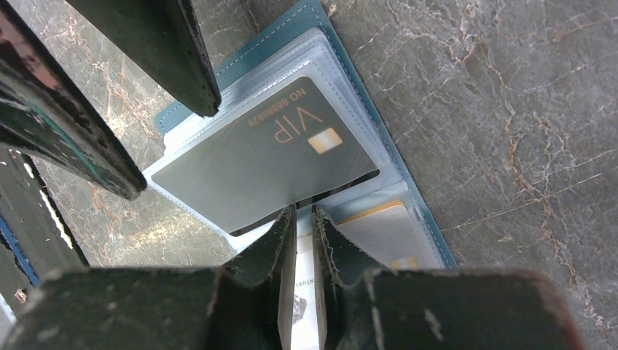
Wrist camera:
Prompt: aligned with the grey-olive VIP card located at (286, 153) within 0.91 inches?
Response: no

